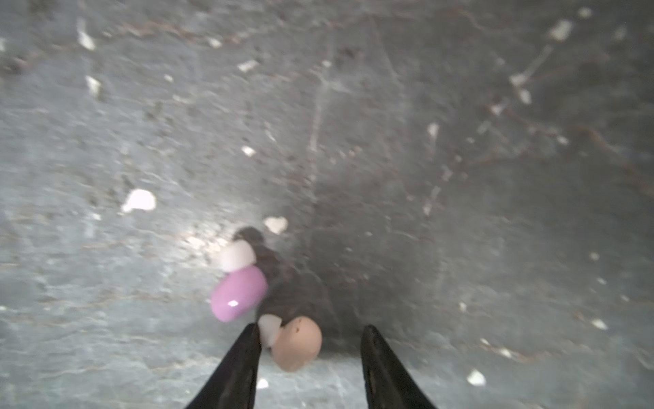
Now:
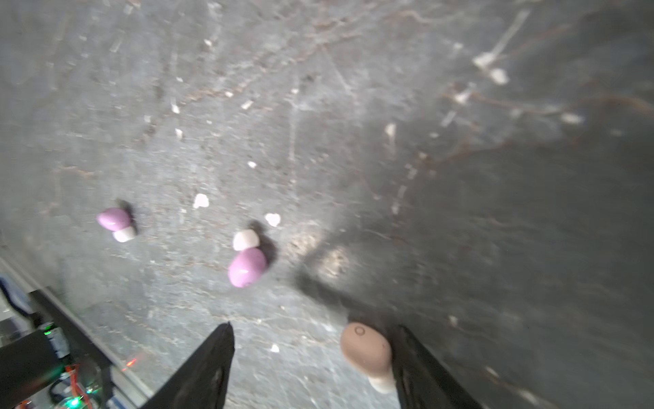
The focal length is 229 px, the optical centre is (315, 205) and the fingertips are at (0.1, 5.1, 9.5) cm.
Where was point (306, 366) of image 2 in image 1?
[305, 390]
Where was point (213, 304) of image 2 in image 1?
[153, 352]
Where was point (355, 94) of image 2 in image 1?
[401, 84]
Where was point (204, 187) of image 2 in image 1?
[149, 179]
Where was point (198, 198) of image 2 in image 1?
[134, 196]
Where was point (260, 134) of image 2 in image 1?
[267, 111]
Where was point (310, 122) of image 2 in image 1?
[344, 106]
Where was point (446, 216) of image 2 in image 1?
[470, 215]
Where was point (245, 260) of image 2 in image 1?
[237, 285]
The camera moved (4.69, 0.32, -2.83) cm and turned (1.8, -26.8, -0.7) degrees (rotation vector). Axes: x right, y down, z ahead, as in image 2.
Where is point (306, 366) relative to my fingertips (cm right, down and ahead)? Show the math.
Match in image 1: (305, 390)
Lens distortion: small
Corrected for the turn = (305, 390) rotated by (-1.8, 26.8, 0.7) degrees = (417, 421)
Parallax in x = 417 − 306 = 111 px
Pixels from centre = 417 − 315 = 102 px
Depth = (focal length × move right − pixels from centre × move ahead) / parallax = (229 × 4.69 − 102 × (-2.83)) / 111 = (1074.01 − (-288.66)) / 111 = 1362.67 / 111 = 12.3 cm
Right of the camera ≈ -0.5 cm
Down from the camera ≈ 8.1 cm
Offset = (right, down, depth) − fingertips = (-0.5, 8.1, 12.3) − (0.1, 5.1, 9.5) = (-0.6, 3.0, 2.8) cm
Between the fingers? no
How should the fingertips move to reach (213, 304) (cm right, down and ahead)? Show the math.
Match in image 1: (153, 352)
Lens distortion: small
Corrected for the turn = (153, 352) rotated by (-1.8, 26.8, 0.7) degrees = (278, 334)
Parallax in x = 278 − 213 = 65 px
Pixels from centre = 278 − 315 = -37 px
Depth = (focal length × move right − pixels from centre × move ahead) / parallax = (229 × 4.69 − (-37) × (-2.83)) / 65 = (1074.01 − 104.71) / 65 = 969.3 / 65 = 14.9 cm
Right of the camera ≈ -6.6 cm
Down from the camera ≈ 6.0 cm
Offset = (right, down, depth) − fingertips = (-6.6, 6.0, 14.9) − (0.1, 5.1, 9.5) = (-6.7, 0.9, 5.4) cm
Between the fingers? no
